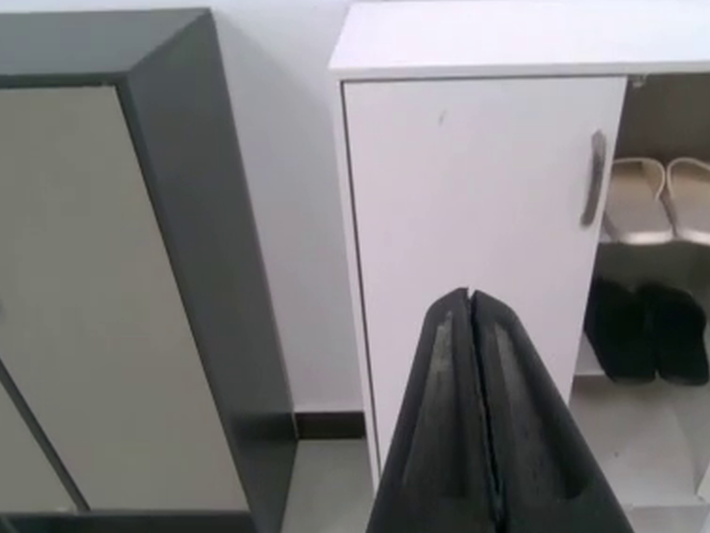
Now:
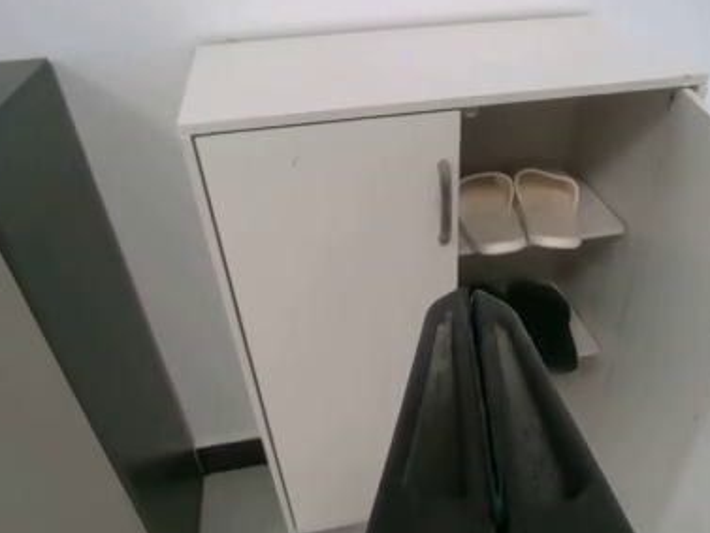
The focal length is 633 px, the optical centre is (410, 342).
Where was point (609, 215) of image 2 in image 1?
out of view
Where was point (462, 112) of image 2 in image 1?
[629, 79]
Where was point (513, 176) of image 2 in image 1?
[665, 164]
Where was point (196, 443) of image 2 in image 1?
[296, 407]
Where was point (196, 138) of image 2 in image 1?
[345, 84]
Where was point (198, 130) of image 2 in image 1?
[348, 76]
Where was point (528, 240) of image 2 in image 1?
[675, 233]
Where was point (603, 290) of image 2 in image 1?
out of view
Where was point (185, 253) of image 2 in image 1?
[312, 215]
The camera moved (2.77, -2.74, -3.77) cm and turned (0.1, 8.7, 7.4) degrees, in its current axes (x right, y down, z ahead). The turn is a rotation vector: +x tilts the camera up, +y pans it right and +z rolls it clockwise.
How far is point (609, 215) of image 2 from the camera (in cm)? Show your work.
Match in image 1: out of view, so can't triangulate
Depth ≈ 88.1 cm
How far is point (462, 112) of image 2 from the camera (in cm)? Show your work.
Match in image 1: (629, 79)
Lens distortion: small
Without the rotation = (629, 79) rotated by (-0.1, -8.7, -7.4) degrees = (492, 71)
Parallax in y = 71 − 112 = -41 px
Pixels from centre = 71 − 342 = -271 px
Depth = (focal length × move down − pixels from centre × move ahead) / parallax = (633 × (-2.74) − (-271) × (-3.77)) / (-41) = (-1734.42 − 1021.67) / (-41) = -2756.09 / (-41) = 67.2 cm
